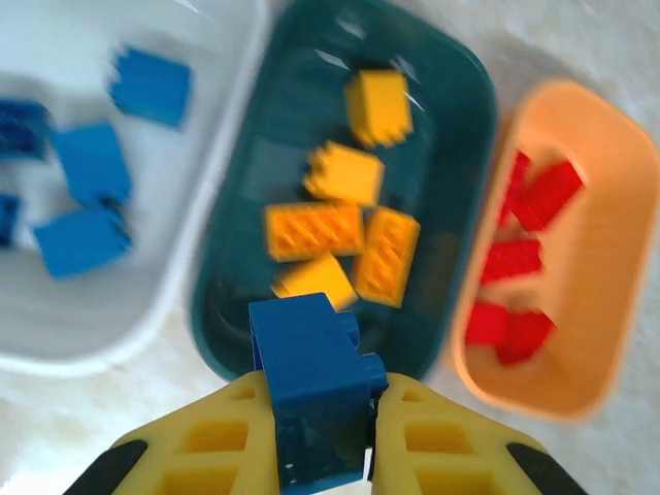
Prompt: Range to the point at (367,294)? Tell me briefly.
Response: 291 millimetres, roughly.

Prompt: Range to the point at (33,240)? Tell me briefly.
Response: 241 millimetres, roughly.

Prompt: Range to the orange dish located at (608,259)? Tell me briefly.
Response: 350 millimetres, roughly.

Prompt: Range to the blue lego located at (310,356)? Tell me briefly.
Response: 88 millimetres, roughly.

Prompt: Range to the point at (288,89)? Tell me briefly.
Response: 289 millimetres, roughly.

